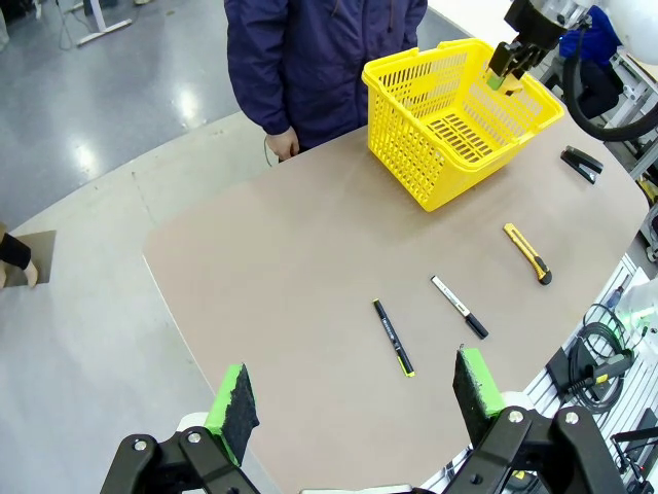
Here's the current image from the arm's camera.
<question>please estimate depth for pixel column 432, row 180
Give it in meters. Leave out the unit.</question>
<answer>0.585</answer>
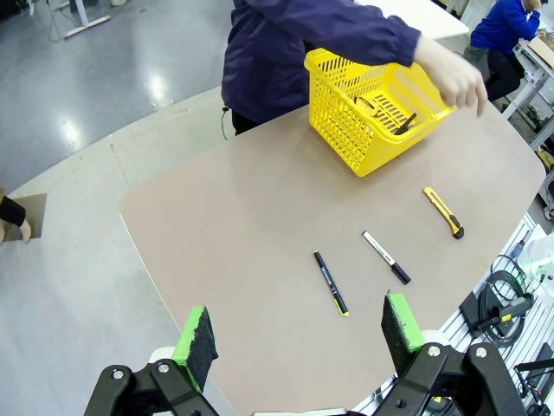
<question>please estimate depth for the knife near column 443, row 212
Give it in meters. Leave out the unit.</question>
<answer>0.657</answer>
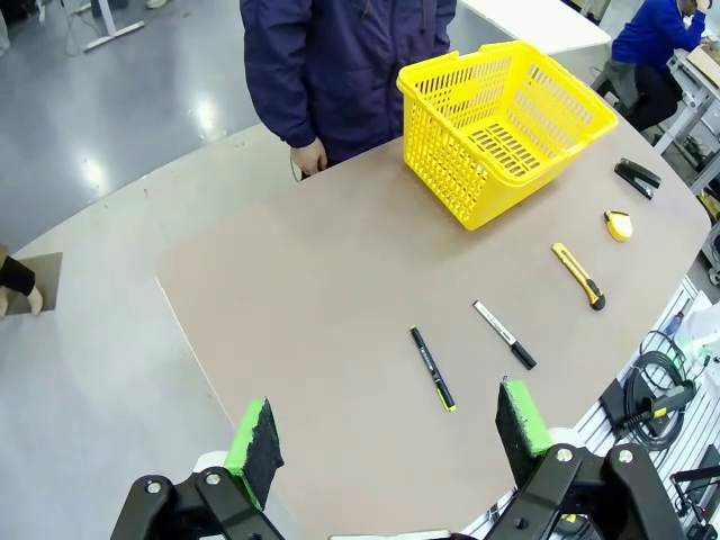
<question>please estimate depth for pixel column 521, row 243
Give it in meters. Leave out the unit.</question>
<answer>0.681</answer>
